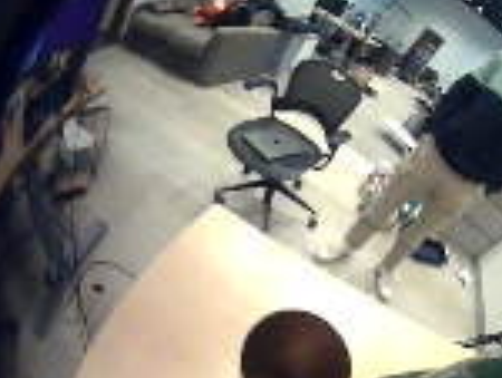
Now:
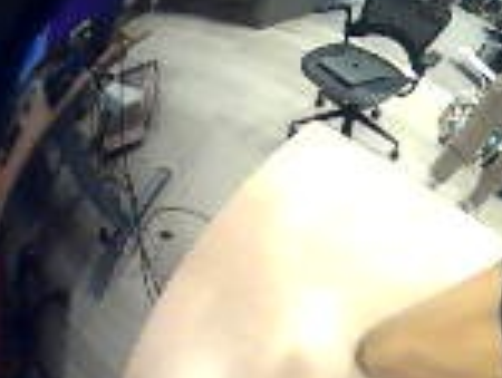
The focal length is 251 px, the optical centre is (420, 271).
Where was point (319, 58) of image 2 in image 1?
[243, 132]
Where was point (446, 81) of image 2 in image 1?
[371, 151]
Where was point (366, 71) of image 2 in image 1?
[284, 147]
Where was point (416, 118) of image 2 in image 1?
[335, 188]
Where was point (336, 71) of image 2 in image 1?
[256, 147]
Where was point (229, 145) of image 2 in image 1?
[159, 206]
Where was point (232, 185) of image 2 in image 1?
[158, 246]
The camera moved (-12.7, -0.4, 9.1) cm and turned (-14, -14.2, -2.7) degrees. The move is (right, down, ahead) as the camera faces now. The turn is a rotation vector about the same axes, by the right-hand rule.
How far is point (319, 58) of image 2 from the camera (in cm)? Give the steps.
Same point in image 1: (243, 132)
Lens distortion: too large to triangulate
Depth ≈ 83.1 cm
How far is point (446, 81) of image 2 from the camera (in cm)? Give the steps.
Same point in image 1: (371, 151)
Lens distortion: too large to triangulate
Depth ≈ 221.8 cm
